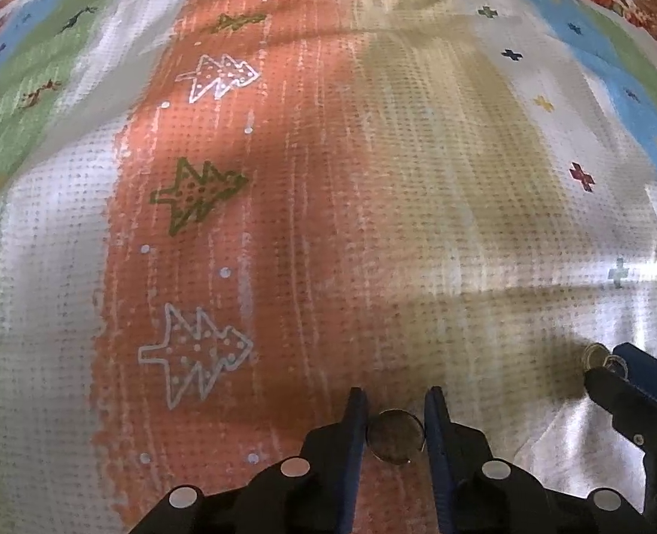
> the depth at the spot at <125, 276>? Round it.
around 13 cm
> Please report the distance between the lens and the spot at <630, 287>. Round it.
around 14 cm
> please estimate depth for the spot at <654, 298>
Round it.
around 14 cm
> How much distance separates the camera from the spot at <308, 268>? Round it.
around 14 cm
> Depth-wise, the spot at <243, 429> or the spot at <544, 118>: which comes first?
the spot at <243, 429>
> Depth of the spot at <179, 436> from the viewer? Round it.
around 11 cm
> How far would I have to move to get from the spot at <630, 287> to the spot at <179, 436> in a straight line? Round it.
around 21 cm
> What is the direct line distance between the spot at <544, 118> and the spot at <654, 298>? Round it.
around 12 cm
